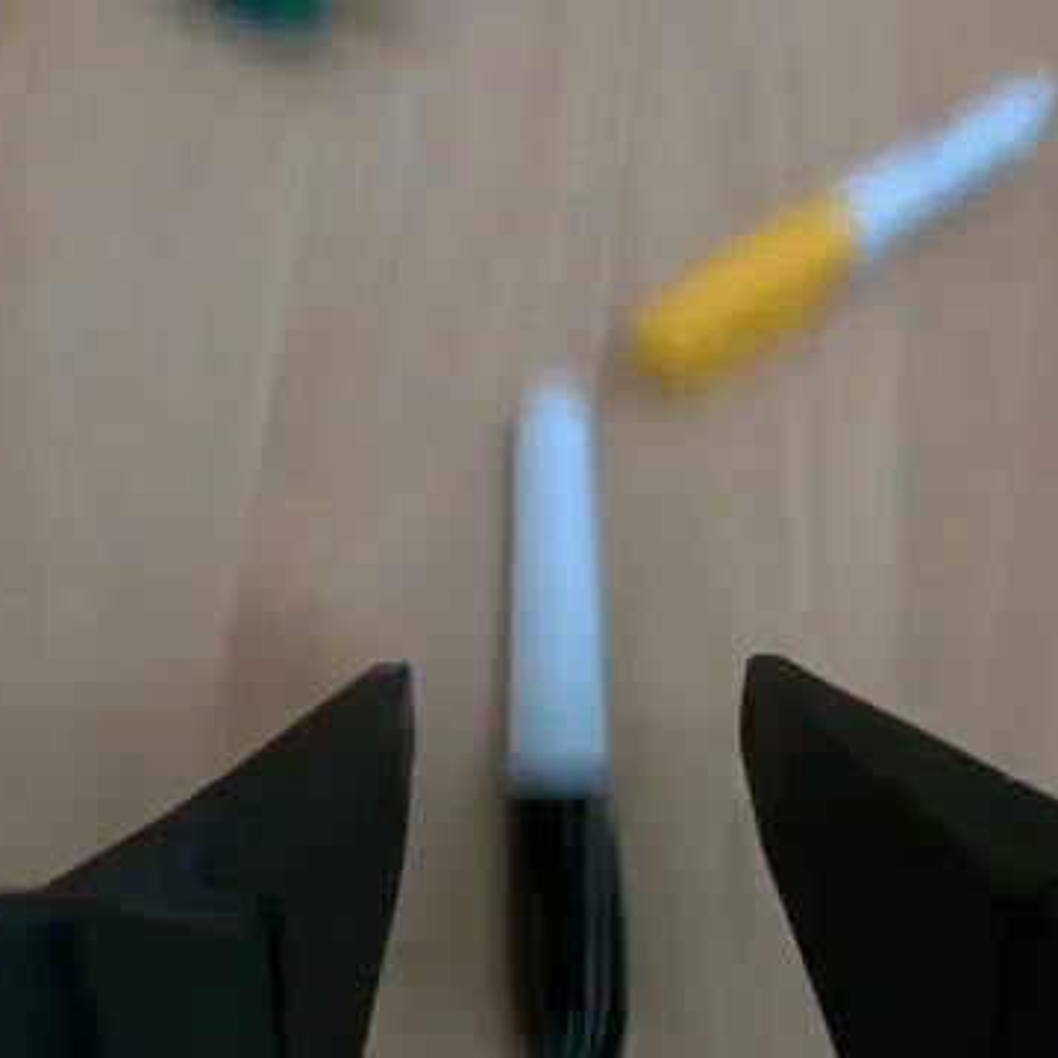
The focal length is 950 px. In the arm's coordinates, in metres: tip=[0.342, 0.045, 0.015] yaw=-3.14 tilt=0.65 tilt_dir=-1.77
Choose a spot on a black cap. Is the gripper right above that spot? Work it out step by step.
Black cap: pixel (565, 918)
Spot straight below the gripper: (544, 704)
Gap right in the picture ≈ 0.003 m
Gap up in the picture ≈ -0.026 m
Picture right, in the arm's axes = (cos(yaw), sin(yaw)) = (cos(-3.14), sin(-3.14)) = (-1.000, -0.002)
Picture up, in the arm's axes = (-sin(yaw), cos(yaw)) = (0.002, -1.000)
Move = gap right × picture right + gap up × picture up = 0.003 × (-1.000, -0.002) + (-0.026) × (0.002, -1.000) = (-0.003, 0.026) m
Target = tip + move = (0.342, 0.045) + (-0.003, 0.026) = (0.339, 0.071) m
Distance to move = √((-0.003)² + 0.026²) = 0.026 m
Lined up (within 0.02 m)? 0.026 ≥ 0.02, so no
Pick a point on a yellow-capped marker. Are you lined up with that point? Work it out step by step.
Yellow-capped marker: pixel (824, 242)
Spot straight below the gripper: (544, 704)
Gap right in the picture ≈ 0.045 m
Gap up in the picture ≈ 0.071 m
Picture right, in the arm's axes = (cos(yaw), sin(yaw)) = (cos(-3.14), sin(-3.14)) = (-1.000, -0.002)
Picture up, in the arm's axes = (-sin(yaw), cos(yaw)) = (0.002, -1.000)
Move = gap right × picture right + gap up × picture up = 0.045 × (-1.000, -0.002) + 0.071 × (0.002, -1.000) = (-0.045, -0.071) m
Target = tip + move = (0.342, 0.045) + (-0.045, -0.071) = (0.297, -0.026) m
Distance to move = √((-0.045)² + (-0.071)²) = 0.084 m
Lined up (within 0.02 m)? 0.084 ≥ 0.02, so no
